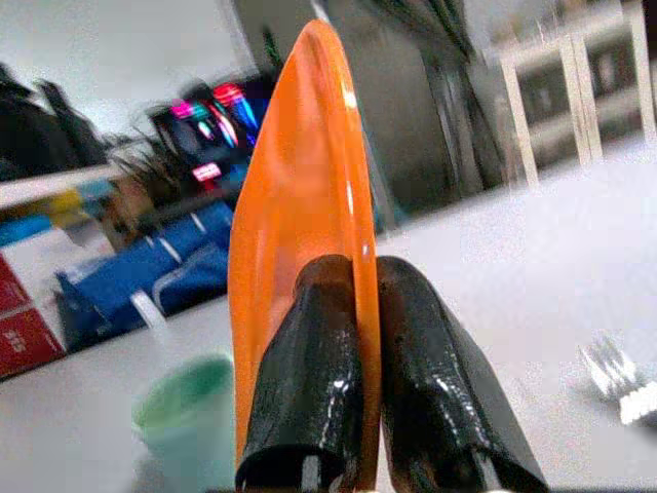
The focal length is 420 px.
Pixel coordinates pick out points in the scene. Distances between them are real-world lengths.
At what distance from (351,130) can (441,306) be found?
3.8cm

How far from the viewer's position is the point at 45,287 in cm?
78.2

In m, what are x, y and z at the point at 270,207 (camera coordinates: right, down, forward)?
(-0.026, -0.015, 0.182)

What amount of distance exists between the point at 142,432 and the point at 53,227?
2.443ft

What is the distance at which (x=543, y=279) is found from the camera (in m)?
0.44

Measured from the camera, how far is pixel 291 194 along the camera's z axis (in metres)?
0.16

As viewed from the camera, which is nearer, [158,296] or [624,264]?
[624,264]

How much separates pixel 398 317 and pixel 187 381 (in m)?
0.28

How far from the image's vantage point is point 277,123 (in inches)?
6.76

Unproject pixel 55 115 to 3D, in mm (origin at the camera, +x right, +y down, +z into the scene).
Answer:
(-676, -310, 1020)

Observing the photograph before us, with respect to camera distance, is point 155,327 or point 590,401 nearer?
point 590,401

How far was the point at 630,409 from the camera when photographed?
0.835ft

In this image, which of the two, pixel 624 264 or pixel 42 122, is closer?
pixel 624 264

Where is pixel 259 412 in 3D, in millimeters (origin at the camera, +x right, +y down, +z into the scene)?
(-10, 25, 61)

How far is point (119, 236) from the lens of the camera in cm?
106.0

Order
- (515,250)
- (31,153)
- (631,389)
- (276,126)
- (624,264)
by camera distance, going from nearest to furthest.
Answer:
(276,126) < (631,389) < (624,264) < (515,250) < (31,153)

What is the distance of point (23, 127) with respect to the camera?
35.48 inches

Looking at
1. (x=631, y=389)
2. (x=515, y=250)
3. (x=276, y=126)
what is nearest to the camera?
(x=276, y=126)

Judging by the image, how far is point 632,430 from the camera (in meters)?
0.24

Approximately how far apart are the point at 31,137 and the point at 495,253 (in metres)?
0.97

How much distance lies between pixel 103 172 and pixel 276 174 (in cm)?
107.8

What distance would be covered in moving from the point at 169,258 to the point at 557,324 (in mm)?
592

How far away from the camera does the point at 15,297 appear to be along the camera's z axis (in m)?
0.72
